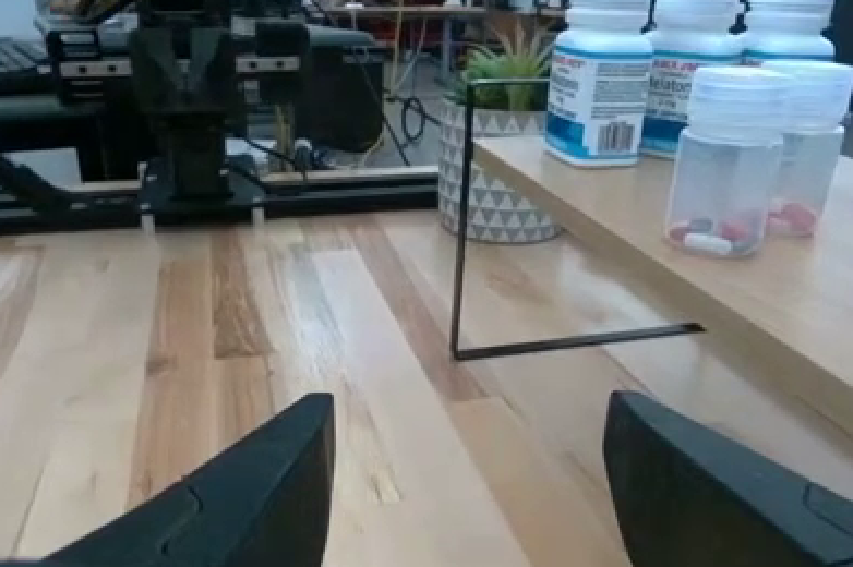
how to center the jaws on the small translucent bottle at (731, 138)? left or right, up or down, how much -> right by 9.7 centimeters; up by 2.5 centimeters
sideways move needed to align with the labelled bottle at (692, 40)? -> right by 13.5 centimeters
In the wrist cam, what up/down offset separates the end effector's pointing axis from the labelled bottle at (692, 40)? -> up by 5.6 centimeters
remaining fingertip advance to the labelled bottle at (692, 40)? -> about 29.0 centimeters
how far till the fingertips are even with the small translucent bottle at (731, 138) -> about 14.4 centimeters
